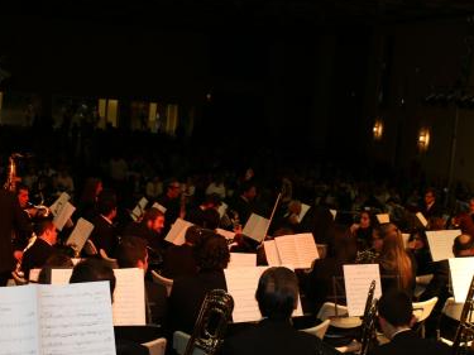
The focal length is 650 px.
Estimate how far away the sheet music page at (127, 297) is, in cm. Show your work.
Opposite edges: (128, 268), (129, 326)
Real size ≈ 38.2 cm
Apparent size = √((129 − 128)² + (326 − 268)²) = 58 px
Distance from the camera = focal length × real size ÷ apparent size = 650 × 38.2 ÷ 58 = 428.1 cm
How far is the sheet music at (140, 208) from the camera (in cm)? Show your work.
Opposite edges: (147, 198), (132, 219)
Real size ≈ 34.9 cm
Apparent size = √((147 − 132)² + (219 − 198)²) = 26 px
Distance from the camera = focal length × real size ÷ apparent size = 650 × 34.9 ÷ 26 = 872.5 cm
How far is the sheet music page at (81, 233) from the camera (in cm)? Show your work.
Opposite edges: (91, 222), (75, 251)
Real size ≈ 35.0 cm
Apparent size = √((91 − 75)² + (251 − 222)²) = 33 px
Distance from the camera = focal length × real size ÷ apparent size = 650 × 35.0 ÷ 33 = 689.4 cm
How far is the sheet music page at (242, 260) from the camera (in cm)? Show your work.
Opposite edges: (229, 260), (256, 260)
Real size ≈ 23.3 cm
Apparent size = 256 − 229 = 27 px
Distance from the camera = focal length × real size ÷ apparent size = 650 × 23.3 ÷ 27 = 560.9 cm
